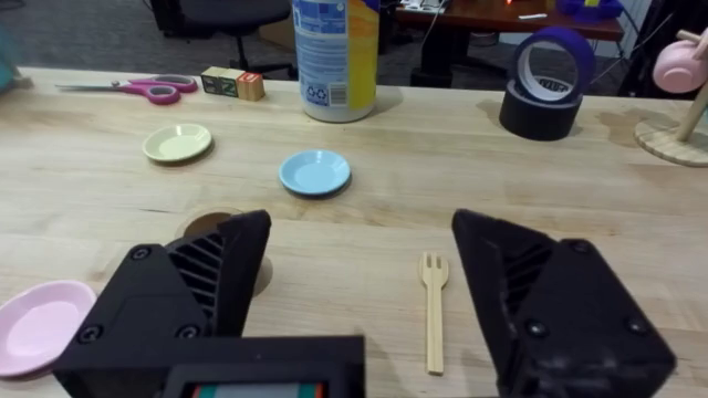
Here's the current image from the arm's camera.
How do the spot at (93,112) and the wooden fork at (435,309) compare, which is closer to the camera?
The wooden fork at (435,309)

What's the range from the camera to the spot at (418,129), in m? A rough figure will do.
0.54 m

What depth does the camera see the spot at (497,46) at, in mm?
2836 mm

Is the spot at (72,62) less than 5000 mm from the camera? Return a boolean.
True

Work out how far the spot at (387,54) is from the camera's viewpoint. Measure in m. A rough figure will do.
2.88 m

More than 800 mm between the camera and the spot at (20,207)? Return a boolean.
False

